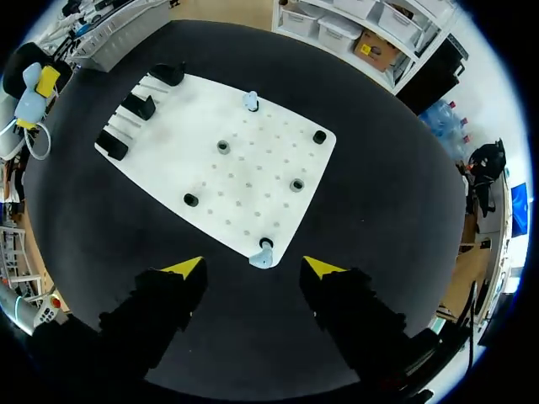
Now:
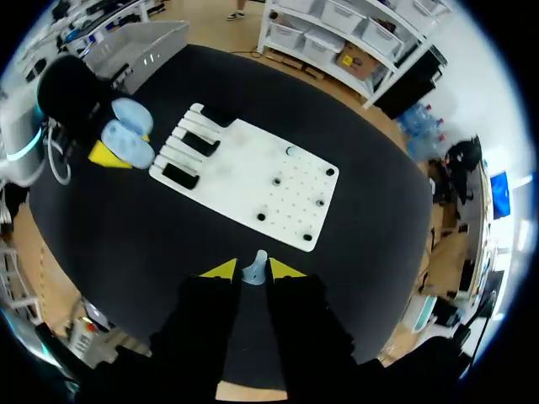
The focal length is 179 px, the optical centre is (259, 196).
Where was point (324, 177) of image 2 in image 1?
[310, 144]
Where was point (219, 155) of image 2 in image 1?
[161, 117]
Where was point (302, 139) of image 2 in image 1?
[279, 94]
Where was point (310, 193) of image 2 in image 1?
[281, 168]
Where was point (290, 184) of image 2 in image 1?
[247, 153]
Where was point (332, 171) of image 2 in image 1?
[323, 135]
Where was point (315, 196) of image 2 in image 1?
[290, 174]
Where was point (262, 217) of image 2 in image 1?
[191, 200]
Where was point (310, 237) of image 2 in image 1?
[273, 243]
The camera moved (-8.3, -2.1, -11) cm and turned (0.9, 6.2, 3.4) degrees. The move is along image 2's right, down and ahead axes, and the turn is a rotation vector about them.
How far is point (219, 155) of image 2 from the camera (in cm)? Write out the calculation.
Match in image 1: (161, 117)
Lens distortion: too large to triangulate
Depth by eye: about 27.7 cm
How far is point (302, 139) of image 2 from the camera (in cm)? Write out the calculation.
Match in image 1: (279, 94)
Lens distortion: too large to triangulate
Depth by eye: about 31.0 cm
